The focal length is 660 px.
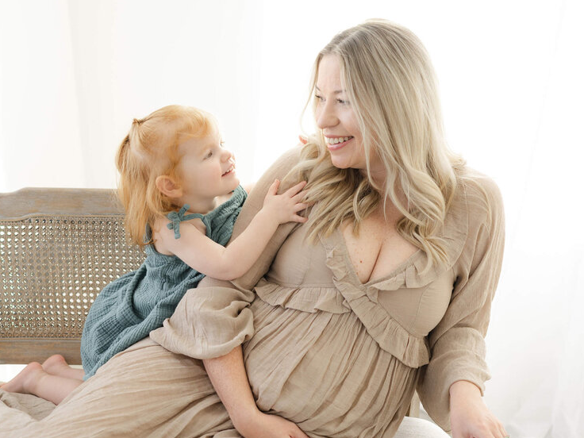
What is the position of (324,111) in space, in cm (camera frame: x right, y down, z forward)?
(7, -24, 146)

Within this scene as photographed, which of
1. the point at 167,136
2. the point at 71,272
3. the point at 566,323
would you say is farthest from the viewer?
the point at 566,323

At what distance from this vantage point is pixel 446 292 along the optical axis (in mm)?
1433

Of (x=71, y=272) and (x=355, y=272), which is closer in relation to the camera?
(x=355, y=272)

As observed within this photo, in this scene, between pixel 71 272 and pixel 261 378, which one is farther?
pixel 71 272

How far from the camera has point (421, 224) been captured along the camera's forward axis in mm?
1419

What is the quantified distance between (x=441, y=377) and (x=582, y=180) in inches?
46.6

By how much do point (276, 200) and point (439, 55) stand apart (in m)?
1.13

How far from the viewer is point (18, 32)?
252 cm

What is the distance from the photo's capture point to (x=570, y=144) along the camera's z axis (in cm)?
221

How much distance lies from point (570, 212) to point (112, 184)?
1846 millimetres

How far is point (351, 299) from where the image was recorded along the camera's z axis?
1411 mm

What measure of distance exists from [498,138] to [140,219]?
4.48 ft

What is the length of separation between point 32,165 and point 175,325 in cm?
139

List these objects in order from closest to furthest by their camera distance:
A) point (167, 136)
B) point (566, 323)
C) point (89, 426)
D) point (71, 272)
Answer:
point (89, 426) < point (167, 136) < point (71, 272) < point (566, 323)

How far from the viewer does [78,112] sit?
2758 millimetres

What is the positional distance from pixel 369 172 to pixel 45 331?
3.36 feet

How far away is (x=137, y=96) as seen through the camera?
8.88 feet

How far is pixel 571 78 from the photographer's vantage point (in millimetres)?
2174

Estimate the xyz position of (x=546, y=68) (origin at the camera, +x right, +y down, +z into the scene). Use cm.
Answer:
(86, -51, 218)

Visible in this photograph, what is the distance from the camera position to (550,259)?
2.34 meters

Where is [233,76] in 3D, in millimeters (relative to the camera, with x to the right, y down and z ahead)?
(-222, -551, 2590)

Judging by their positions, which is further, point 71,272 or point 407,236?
point 71,272
